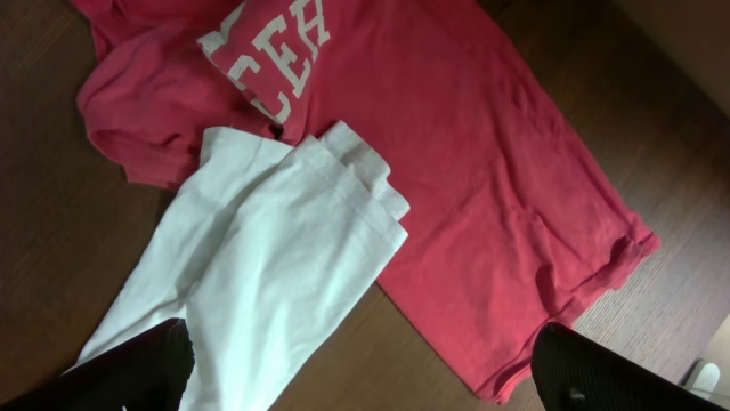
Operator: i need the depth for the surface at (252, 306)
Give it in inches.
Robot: 11.8 in.
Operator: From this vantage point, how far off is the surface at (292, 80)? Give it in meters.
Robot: 0.277 m.
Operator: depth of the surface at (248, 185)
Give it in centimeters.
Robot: 30.4 cm.
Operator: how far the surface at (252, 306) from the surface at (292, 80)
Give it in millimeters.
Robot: 180 mm.
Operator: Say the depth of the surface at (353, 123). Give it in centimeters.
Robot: 32.7 cm.
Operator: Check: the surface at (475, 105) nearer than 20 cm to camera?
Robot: Nope.
